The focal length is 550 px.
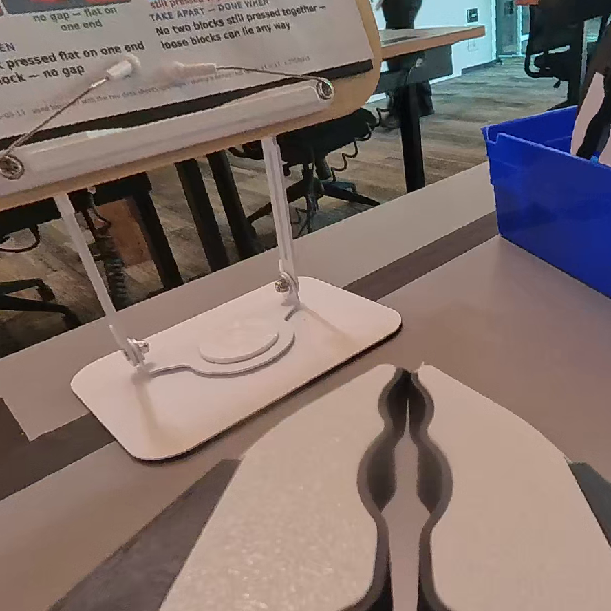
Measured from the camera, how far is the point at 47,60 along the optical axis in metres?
0.348

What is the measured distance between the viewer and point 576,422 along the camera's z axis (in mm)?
299

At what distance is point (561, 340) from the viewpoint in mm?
379

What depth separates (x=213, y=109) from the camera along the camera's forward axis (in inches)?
15.01

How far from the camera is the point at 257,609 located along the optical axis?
2.58 inches

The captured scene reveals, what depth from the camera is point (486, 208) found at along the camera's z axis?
64.9 cm

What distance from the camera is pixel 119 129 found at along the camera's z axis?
0.351 metres

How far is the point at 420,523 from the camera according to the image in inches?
10.27
